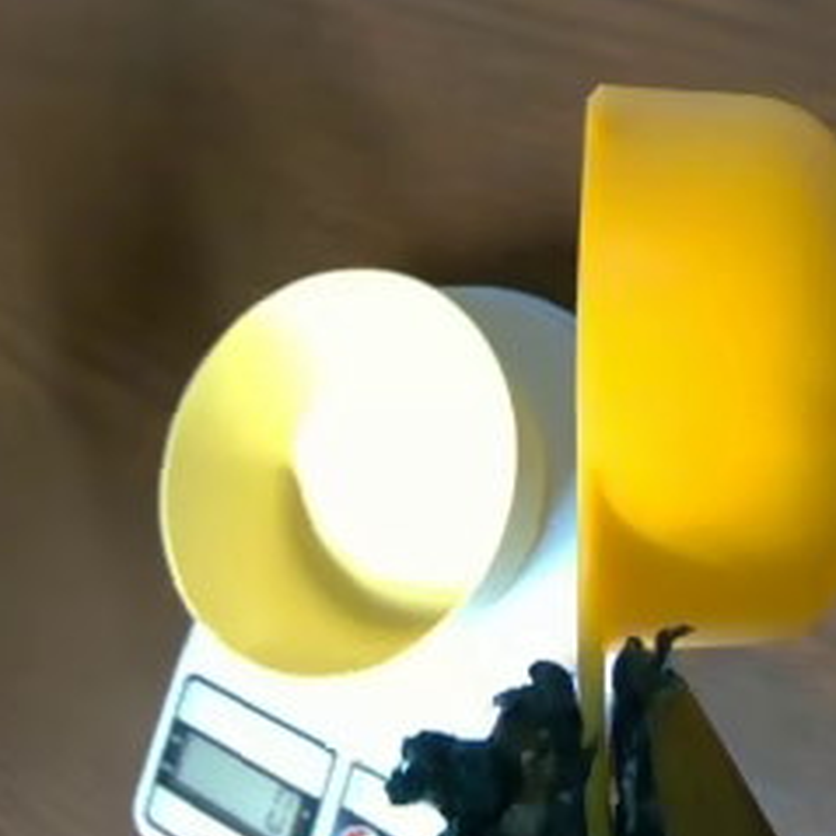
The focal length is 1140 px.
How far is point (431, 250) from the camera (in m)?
0.43
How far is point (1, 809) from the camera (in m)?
0.44
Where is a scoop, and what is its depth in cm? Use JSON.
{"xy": [729, 250], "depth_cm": 10.5}
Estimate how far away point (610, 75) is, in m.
0.42
